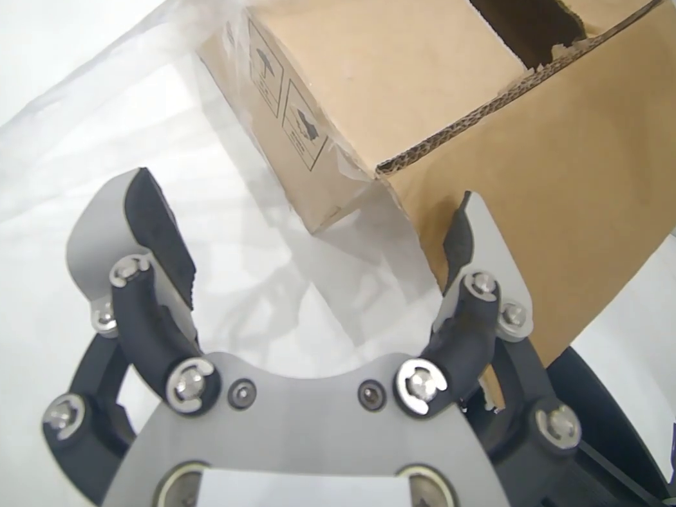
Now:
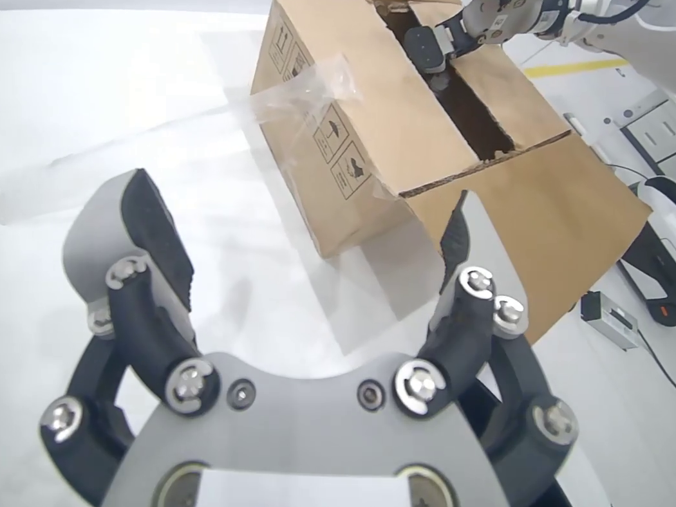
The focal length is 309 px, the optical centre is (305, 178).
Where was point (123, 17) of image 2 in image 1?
out of view
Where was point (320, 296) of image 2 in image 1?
[315, 282]
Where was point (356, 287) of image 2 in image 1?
[362, 262]
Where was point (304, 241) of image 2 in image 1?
[287, 214]
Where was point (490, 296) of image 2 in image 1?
on the gripper
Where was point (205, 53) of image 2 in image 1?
out of view
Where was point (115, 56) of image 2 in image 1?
[11, 14]
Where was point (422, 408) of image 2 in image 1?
on the gripper
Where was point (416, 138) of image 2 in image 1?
[409, 52]
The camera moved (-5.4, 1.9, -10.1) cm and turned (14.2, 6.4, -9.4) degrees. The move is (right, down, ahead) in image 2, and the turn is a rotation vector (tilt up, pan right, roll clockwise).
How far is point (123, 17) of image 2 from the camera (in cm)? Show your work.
Match in image 1: out of view, so can't triangulate
Estimated depth ≈ 42.9 cm
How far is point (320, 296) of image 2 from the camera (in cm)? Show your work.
Match in image 1: (315, 282)
Lens distortion: small
Without the rotation = (315, 282) rotated by (-14.2, -6.4, 9.4) degrees = (253, 375)
Shift in y = 375 - 296 = 79 px
Pixels from centre = 375 - 178 = 197 px
Depth = (focal length × move down - pixels from centre × move ahead) / shift = (309 × 1.9 - 197 × (-10.1)) / 79 = (587.1 - (-1989.7)) / 79 = 2576.8 / 79 = 32.6 cm
